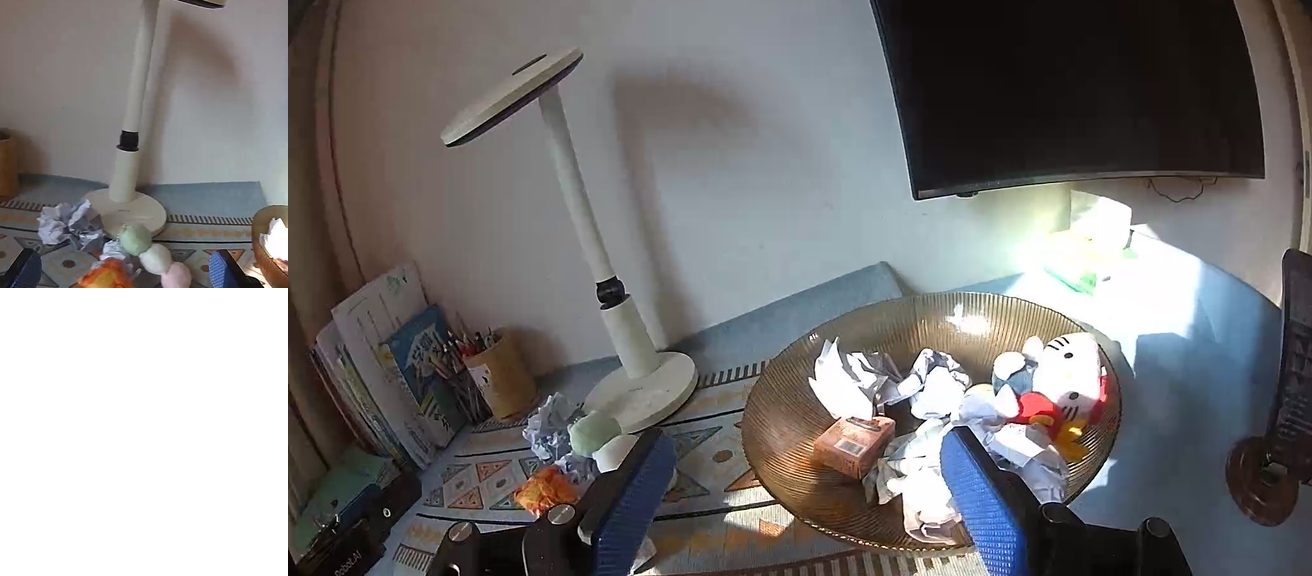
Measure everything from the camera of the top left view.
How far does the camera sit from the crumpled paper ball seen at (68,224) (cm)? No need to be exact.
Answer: 31 cm from the camera.
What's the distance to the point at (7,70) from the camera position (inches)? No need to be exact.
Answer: The camera is 17 in from the point at (7,70).
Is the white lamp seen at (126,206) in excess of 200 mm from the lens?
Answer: Yes
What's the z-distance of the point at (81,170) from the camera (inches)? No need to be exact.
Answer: Estimated at 20 in.
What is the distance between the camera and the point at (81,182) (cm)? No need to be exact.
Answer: Estimated at 50 cm.
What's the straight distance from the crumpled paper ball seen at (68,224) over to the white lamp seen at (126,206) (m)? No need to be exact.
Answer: The distance is about 0.14 m.
